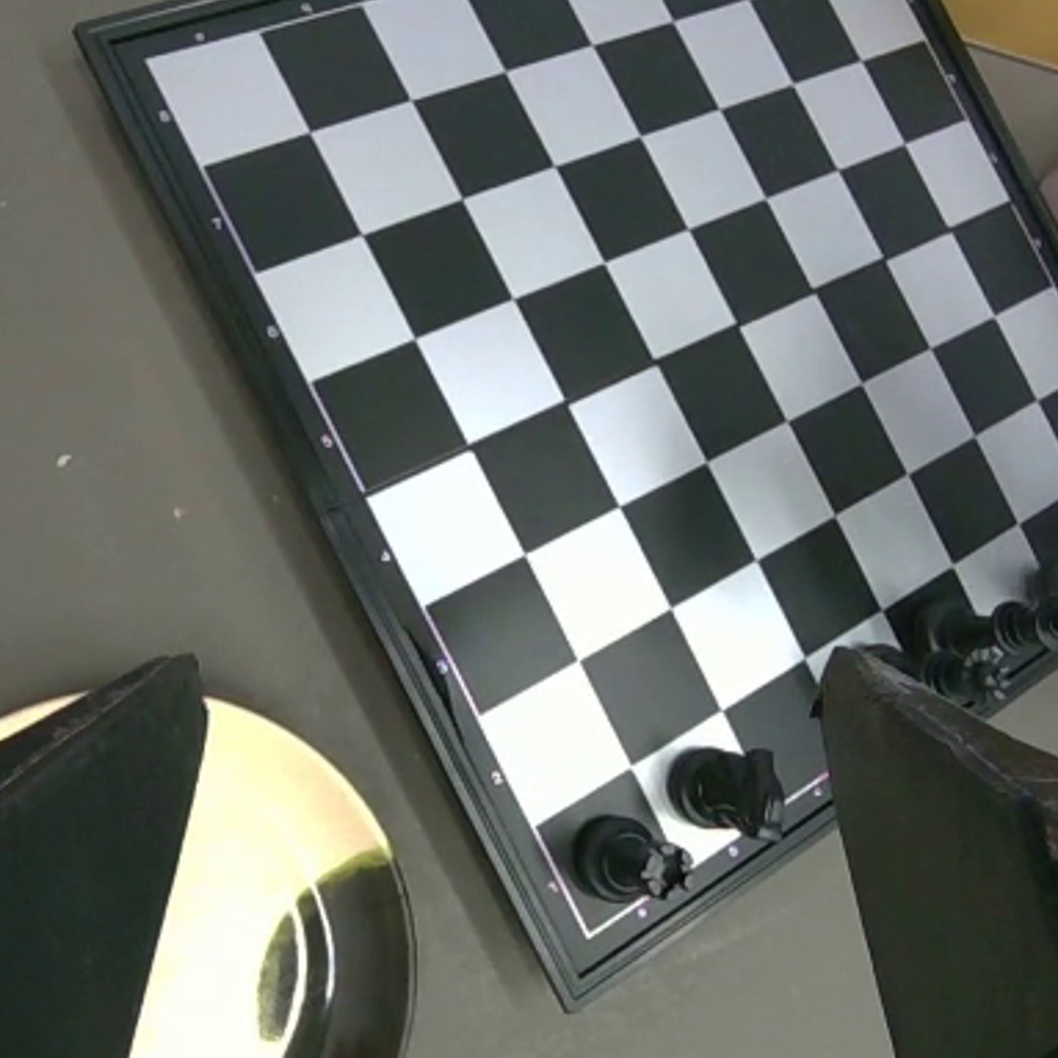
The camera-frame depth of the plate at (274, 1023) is 29 cm.
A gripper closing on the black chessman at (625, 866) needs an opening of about 2 cm.
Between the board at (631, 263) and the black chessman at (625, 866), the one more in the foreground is the black chessman.
